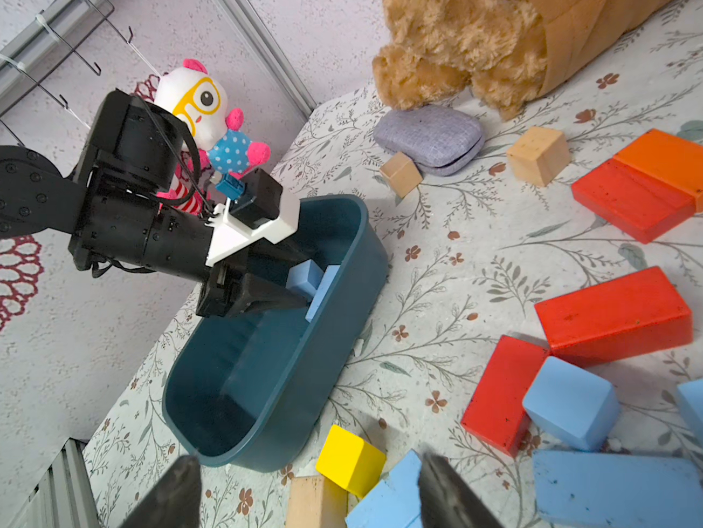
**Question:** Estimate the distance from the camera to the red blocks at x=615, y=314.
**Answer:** About 20.5 cm

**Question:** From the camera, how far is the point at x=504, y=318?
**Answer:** About 26.6 cm

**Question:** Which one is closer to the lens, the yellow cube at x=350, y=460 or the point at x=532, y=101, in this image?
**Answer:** The yellow cube at x=350, y=460

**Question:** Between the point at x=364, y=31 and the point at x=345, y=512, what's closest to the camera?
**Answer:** The point at x=345, y=512

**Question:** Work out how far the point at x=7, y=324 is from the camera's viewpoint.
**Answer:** About 47.4 cm

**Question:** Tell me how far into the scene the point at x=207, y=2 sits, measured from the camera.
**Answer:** About 63.5 cm

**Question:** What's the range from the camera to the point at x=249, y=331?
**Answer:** About 40.2 cm

